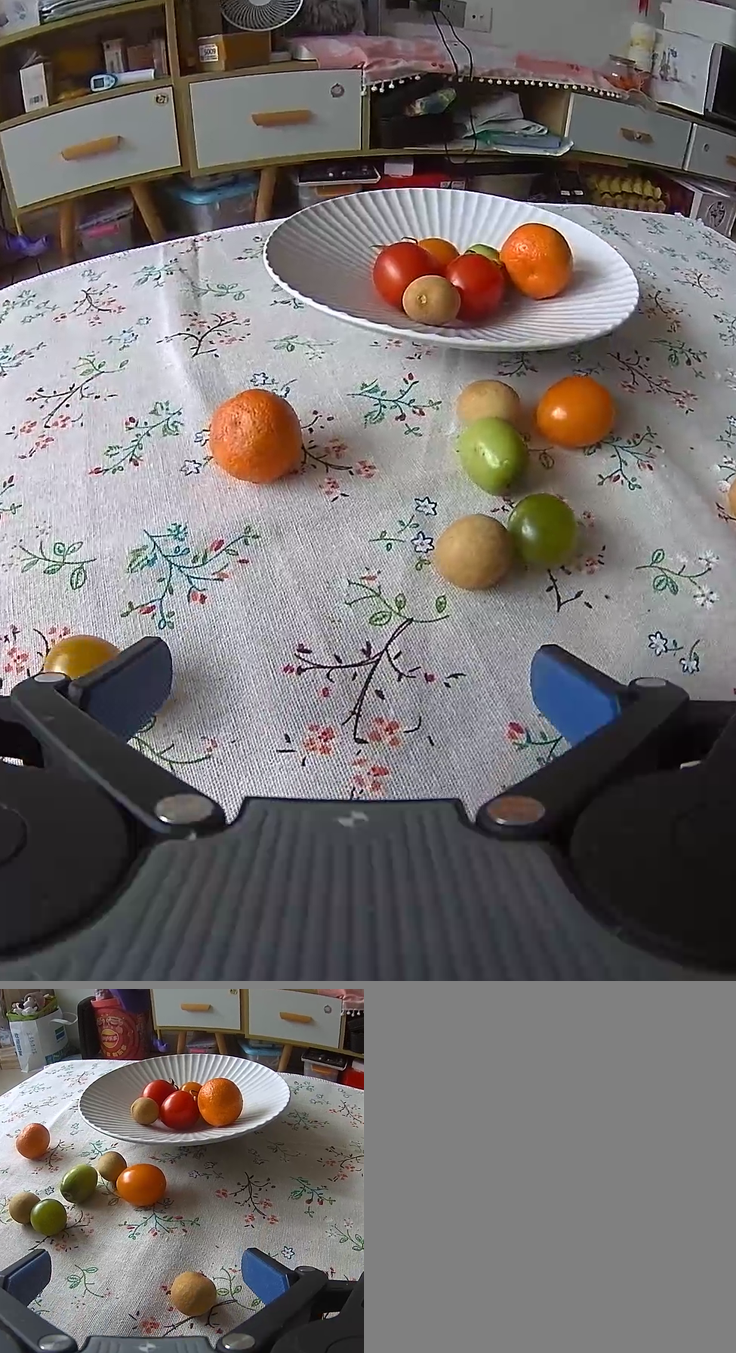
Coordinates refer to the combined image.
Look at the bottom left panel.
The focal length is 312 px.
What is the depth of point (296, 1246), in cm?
18.8
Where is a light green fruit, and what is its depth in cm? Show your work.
Pixel: (77, 1182)
Endpoints: (64, 1197), (96, 1170)
Span in the image = sqrt((96 - 64)^2 + (1197 - 1170)^2) = 42 px
True span ≈ 3.3 cm
Distance from the camera = focal length * true span / span in the image = 312 * 3.3 / 42 = 24.5 cm
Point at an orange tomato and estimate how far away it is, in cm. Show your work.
Pixel: (141, 1184)
Endpoints: (115, 1185), (166, 1185)
Span in the image = 166 - 115 = 51 px
True span ≈ 3.8 cm
Distance from the camera = focal length * true span / span in the image = 312 * 3.8 / 51 = 23.2 cm
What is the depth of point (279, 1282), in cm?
9.9
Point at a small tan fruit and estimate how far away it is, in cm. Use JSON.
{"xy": [193, 1293], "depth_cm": 15.6}
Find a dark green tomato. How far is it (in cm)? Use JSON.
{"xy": [48, 1215], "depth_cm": 21.3}
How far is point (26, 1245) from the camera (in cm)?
21.6
